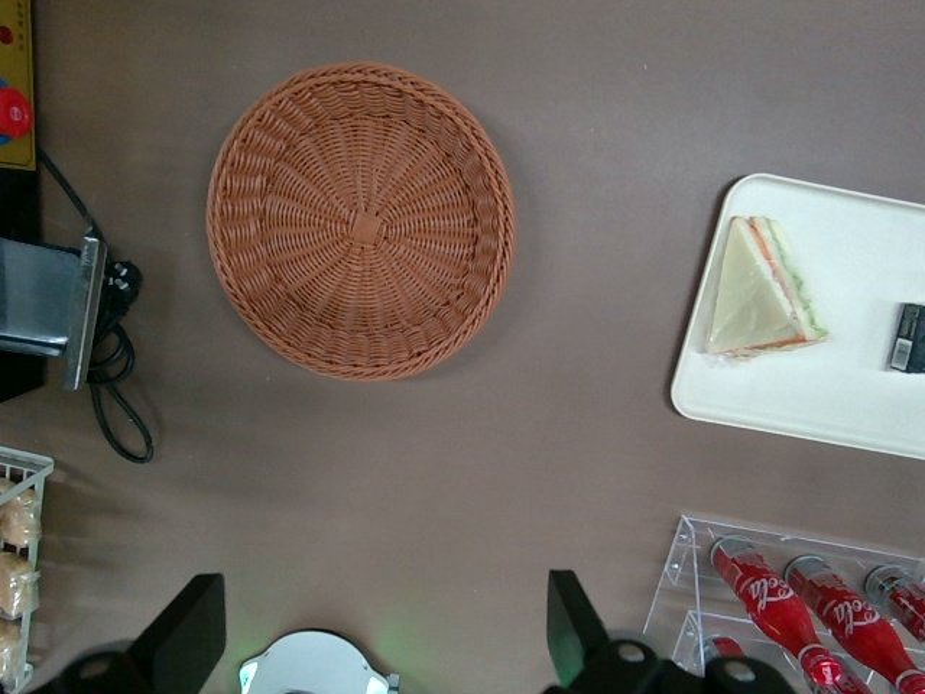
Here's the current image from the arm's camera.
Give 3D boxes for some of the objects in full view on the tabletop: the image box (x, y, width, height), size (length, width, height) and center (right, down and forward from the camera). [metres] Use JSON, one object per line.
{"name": "round wicker basket", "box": [207, 64, 308, 316], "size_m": [0.284, 0.280, 0.059], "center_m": [-0.094, -0.115, 0.556]}

